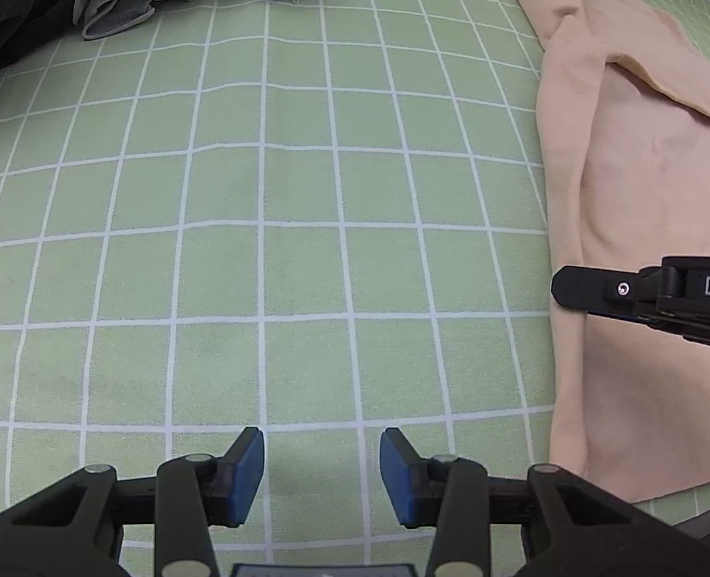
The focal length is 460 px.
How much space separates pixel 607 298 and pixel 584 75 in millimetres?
187

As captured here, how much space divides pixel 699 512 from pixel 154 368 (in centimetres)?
30.2

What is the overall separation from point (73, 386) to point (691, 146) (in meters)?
0.458

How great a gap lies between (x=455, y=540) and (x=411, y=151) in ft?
0.693

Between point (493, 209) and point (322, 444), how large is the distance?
0.489 ft

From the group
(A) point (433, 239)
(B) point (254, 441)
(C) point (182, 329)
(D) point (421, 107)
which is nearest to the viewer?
(B) point (254, 441)

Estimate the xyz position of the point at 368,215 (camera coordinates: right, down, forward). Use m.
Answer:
(0.007, -0.035, 0.223)

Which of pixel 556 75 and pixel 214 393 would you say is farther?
pixel 556 75

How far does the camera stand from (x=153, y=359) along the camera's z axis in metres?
0.179

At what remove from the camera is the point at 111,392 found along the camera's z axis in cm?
17.0

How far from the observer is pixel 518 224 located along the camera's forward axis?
0.237m

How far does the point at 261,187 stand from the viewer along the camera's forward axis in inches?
8.62

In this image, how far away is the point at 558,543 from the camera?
0.062 m

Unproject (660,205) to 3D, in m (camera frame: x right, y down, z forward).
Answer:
(0.205, -0.060, 0.257)

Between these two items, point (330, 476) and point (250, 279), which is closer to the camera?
point (330, 476)

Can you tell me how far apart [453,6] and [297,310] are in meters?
0.284

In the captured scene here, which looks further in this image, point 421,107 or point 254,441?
point 421,107

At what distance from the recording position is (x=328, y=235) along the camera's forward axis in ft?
0.705

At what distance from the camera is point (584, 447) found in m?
0.184

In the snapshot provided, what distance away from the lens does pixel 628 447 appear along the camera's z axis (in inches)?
7.75

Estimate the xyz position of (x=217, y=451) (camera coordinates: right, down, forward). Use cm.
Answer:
(-5.3, 6.3, 16.6)

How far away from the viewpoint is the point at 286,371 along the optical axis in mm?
186

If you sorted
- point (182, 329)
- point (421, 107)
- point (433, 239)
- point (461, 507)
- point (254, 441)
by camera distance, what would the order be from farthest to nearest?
point (421, 107)
point (433, 239)
point (182, 329)
point (254, 441)
point (461, 507)
